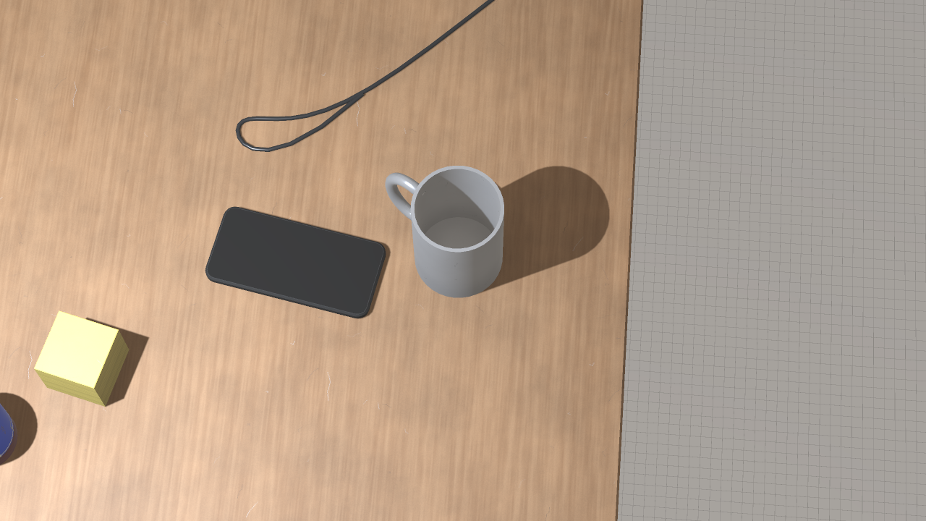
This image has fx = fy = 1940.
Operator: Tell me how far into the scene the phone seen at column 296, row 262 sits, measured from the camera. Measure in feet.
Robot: 5.4
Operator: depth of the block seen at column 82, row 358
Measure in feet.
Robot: 5.1
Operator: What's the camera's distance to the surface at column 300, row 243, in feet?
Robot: 5.4
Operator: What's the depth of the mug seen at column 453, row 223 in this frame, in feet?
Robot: 5.4
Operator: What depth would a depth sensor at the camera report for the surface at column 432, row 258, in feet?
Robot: 5.2
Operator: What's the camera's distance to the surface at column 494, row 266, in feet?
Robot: 5.3
